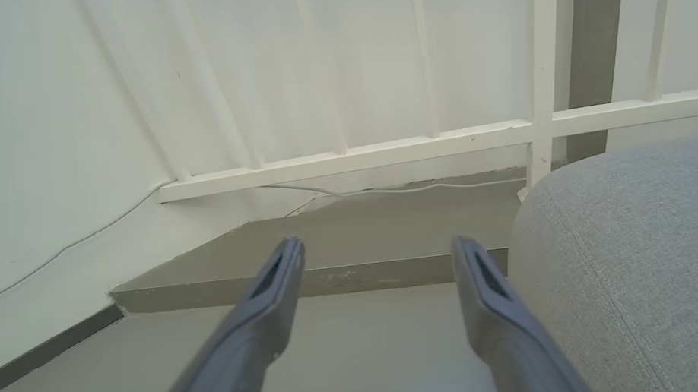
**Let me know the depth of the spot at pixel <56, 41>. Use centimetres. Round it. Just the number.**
73

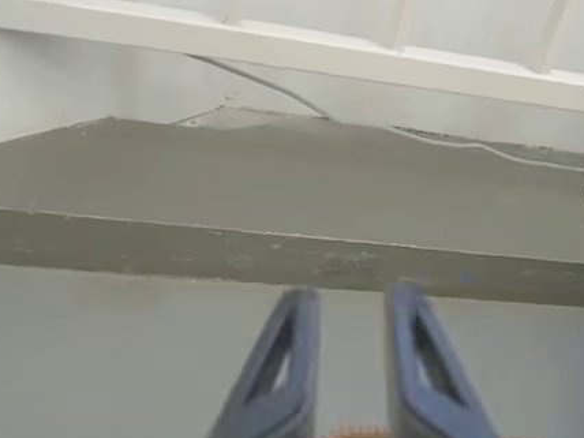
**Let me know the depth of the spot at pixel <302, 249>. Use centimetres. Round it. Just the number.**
78

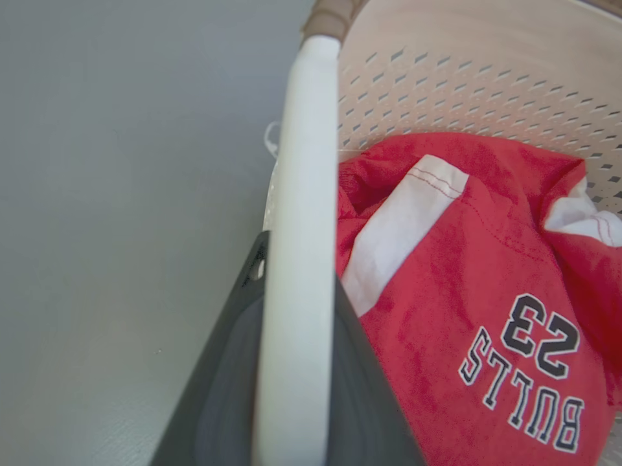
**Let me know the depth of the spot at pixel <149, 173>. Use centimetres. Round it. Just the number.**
19

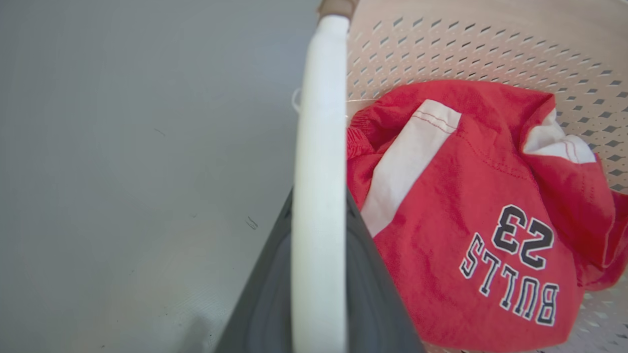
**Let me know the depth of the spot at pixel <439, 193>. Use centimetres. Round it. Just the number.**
14

